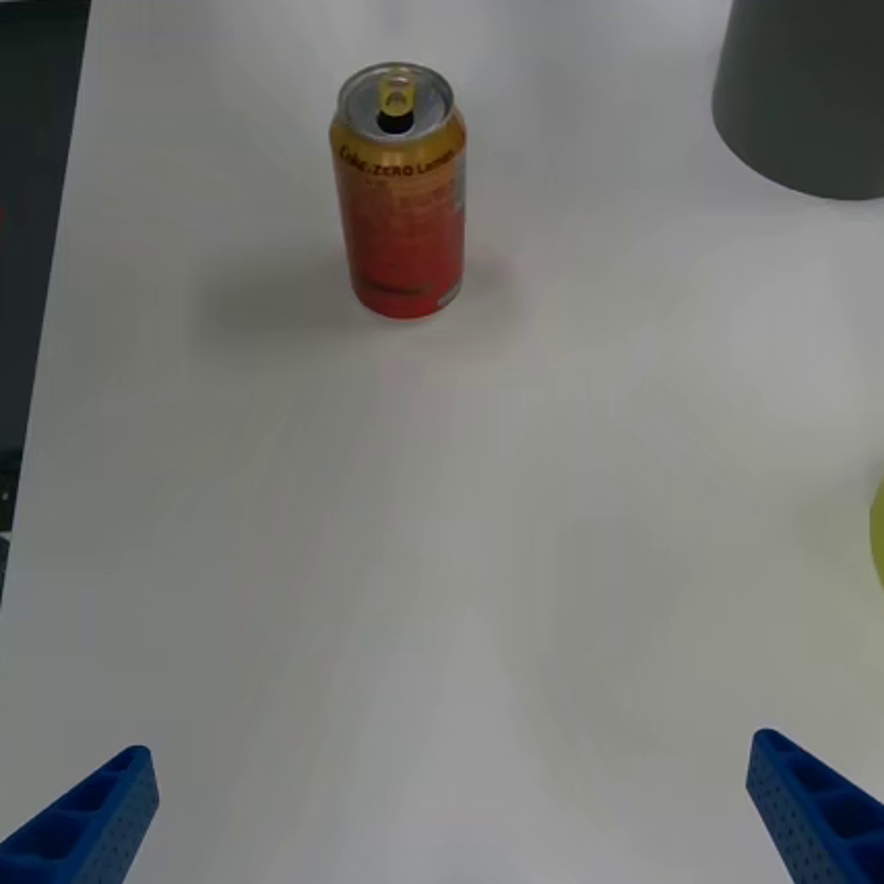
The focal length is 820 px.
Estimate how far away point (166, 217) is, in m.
0.501
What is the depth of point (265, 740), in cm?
35.9
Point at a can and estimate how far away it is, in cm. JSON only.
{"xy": [397, 145], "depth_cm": 36.7}
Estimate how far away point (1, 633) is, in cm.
37.2
